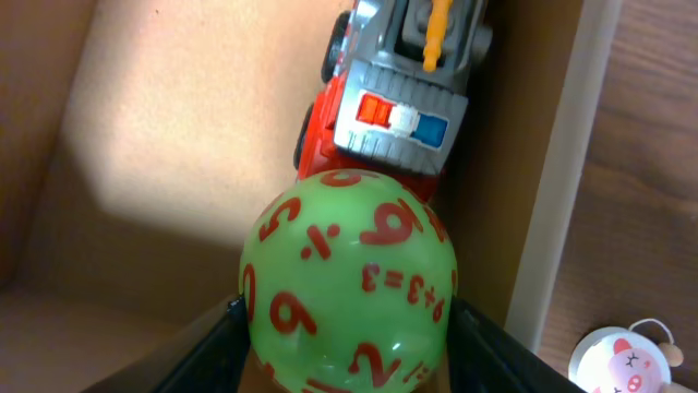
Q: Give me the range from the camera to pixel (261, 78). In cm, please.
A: Roughly 17.7 cm.
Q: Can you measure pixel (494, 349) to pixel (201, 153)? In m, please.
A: Roughly 0.155 m.
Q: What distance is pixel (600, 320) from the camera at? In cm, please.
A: Roughly 19.7 cm.
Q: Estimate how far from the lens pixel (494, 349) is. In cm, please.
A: Roughly 6.7 cm.
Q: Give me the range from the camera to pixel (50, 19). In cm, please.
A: Roughly 14.9 cm.
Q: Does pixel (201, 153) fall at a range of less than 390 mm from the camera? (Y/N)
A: Y.
